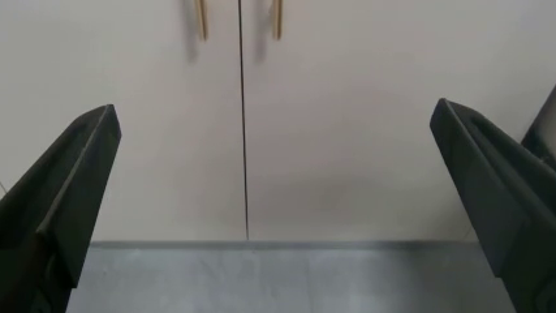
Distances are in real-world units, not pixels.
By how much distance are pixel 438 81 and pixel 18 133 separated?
1.758 ft

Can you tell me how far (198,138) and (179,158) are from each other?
48 mm

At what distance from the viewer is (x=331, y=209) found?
688 millimetres

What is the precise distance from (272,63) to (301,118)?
92mm

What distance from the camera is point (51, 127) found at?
0.522 m

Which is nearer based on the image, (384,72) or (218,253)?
(384,72)

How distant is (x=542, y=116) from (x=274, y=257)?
19.79 inches

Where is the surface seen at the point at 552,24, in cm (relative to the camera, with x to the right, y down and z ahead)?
(29.7, -14.4, 46.9)

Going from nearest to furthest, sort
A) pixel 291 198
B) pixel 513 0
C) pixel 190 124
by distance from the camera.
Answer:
pixel 513 0 → pixel 190 124 → pixel 291 198

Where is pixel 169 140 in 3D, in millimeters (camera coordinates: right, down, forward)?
(-144, -22, 552)

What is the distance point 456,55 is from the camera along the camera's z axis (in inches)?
19.26

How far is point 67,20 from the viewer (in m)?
0.418

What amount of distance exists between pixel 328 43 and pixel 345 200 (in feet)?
0.945

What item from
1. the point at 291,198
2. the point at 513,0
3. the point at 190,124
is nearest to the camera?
the point at 513,0

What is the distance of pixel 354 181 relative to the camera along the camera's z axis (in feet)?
2.108

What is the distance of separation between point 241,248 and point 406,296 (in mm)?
319

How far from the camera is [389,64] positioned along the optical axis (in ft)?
1.608

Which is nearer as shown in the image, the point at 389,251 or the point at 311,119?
the point at 311,119

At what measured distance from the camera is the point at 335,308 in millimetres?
783

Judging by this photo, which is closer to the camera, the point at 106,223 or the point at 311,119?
the point at 311,119

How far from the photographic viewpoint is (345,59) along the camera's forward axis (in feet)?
1.576

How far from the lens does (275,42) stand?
0.457m

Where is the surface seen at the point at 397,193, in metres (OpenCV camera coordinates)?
(0.184, 0.057, 0.672)
